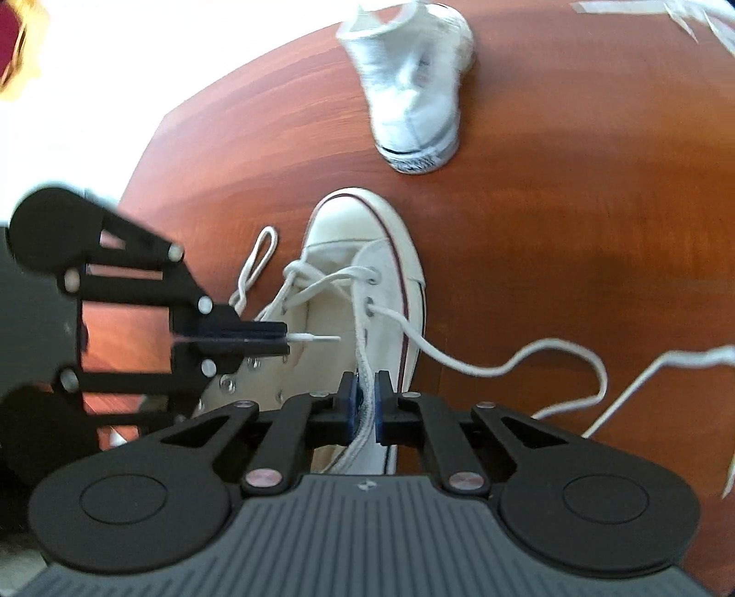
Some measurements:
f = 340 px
deeper object, point (x=275, y=147) vs point (x=87, y=231):
point (x=275, y=147)
point (x=232, y=130) range from camera:
40.5 cm
distance from camera to point (x=66, y=293):
10.6 cm
